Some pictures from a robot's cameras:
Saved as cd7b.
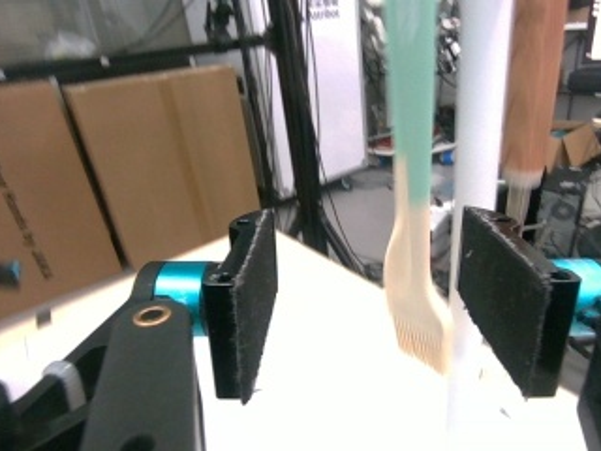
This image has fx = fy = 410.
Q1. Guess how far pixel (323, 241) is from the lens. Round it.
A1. 6 ft.

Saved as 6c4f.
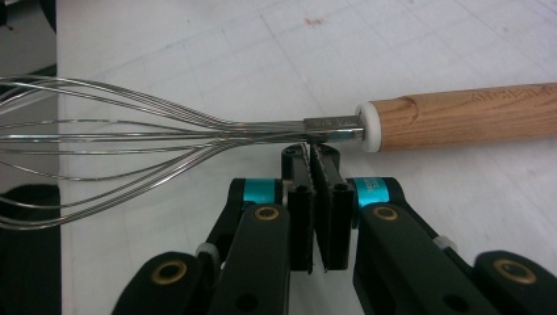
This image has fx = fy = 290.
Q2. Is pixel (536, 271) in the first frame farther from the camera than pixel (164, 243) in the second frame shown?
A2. No.

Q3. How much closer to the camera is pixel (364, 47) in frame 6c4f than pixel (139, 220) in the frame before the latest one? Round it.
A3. 6 ft.

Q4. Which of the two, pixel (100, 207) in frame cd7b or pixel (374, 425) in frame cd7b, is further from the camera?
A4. Pixel (100, 207) in frame cd7b.

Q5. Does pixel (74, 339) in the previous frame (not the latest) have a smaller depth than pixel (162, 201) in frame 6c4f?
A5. No.

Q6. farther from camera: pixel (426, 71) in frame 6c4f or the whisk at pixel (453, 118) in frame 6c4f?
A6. Pixel (426, 71) in frame 6c4f.

